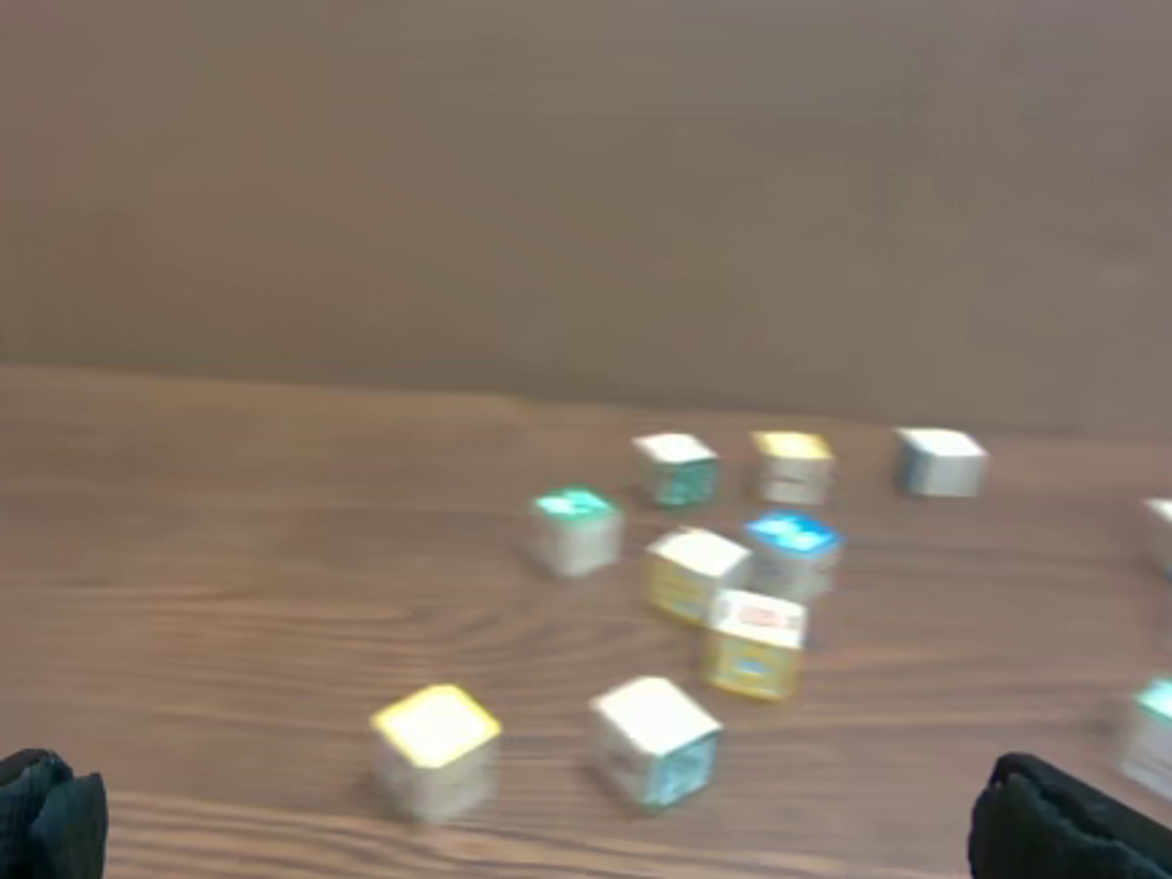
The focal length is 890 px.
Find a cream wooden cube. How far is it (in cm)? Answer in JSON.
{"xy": [701, 560], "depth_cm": 39.1}
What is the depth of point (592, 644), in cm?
38.8
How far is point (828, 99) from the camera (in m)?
0.517
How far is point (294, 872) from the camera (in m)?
0.283
